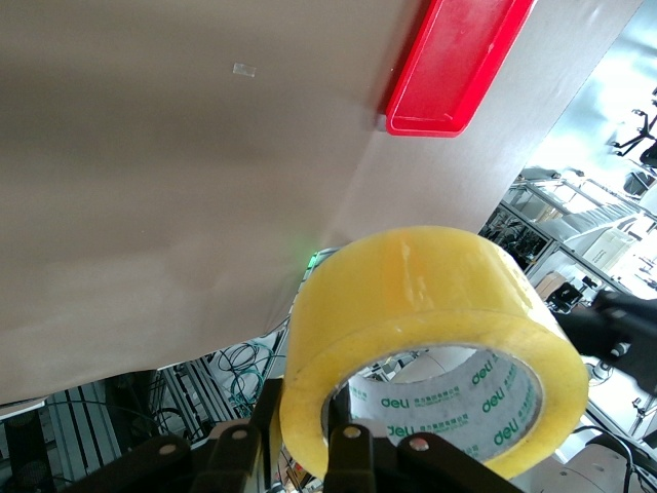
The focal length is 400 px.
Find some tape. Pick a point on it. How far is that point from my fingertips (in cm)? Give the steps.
Where the fingertips would meet: at (306, 401), depth ≈ 16.4 cm
Tape: at (414, 288), depth ≈ 11.9 cm
Ahead = object depth − fingertip depth = 11.9 − 16.4 = -4.5 cm
Right of the fingertips ≈ 3.5 cm
Down from the fingertips ≈ -5.1 cm
Distance = √(ahead² + right² + down²) = √((-4.5)² + 3.5² + (-5.1)²) = 7.6 cm
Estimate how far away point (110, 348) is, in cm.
71.8
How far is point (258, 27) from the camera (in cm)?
49.2
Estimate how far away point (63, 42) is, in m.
0.387
